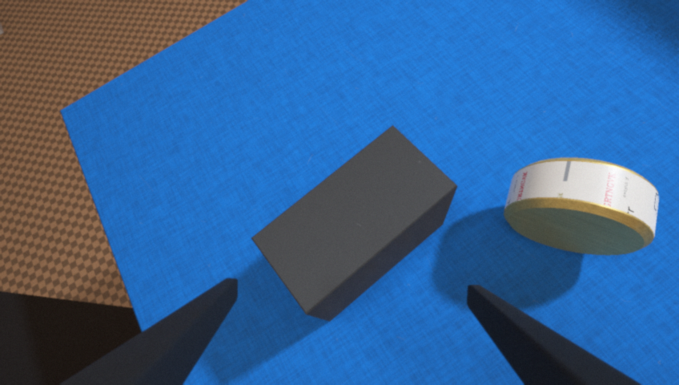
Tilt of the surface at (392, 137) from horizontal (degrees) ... 0 deg
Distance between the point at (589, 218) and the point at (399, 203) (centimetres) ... 11.1 cm
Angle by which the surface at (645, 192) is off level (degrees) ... 33 deg
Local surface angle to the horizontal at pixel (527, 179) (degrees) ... 62 deg
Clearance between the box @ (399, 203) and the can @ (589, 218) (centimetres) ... 3.8 cm
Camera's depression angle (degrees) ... 67 deg
